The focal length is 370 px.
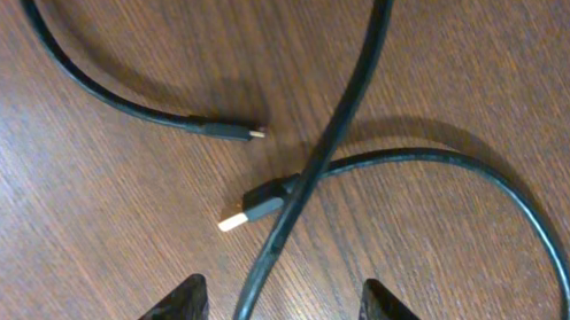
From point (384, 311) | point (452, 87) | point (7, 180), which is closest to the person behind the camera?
point (384, 311)

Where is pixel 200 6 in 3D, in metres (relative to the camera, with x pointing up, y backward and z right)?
(0.065, -0.160, -0.036)

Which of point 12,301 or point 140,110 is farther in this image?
point 12,301

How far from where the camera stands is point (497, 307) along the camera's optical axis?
0.557ft

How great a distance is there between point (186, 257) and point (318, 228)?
0.212ft

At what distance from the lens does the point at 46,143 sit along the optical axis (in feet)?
0.574

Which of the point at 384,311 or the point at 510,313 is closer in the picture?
the point at 384,311

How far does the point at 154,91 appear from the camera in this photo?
16.7 centimetres

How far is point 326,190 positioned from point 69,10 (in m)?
0.138

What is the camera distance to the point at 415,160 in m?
0.161

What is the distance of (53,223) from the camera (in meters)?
0.181

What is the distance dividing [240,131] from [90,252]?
98 mm

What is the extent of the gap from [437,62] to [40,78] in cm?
17.5

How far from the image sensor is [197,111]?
167 mm

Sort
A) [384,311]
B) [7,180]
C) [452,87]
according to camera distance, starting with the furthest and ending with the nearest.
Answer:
[7,180] → [452,87] → [384,311]

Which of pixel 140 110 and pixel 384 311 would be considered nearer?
pixel 384 311

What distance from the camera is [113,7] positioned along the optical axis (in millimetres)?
163

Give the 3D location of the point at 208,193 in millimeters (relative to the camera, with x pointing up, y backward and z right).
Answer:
(-15, -172, -35)

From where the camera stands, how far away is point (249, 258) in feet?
0.577

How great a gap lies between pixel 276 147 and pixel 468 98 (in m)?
0.085

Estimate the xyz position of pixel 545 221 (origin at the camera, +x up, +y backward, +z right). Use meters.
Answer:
(-0.028, -0.162, 0.116)

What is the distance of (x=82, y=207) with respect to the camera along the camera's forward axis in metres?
0.178

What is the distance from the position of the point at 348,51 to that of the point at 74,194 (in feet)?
0.469
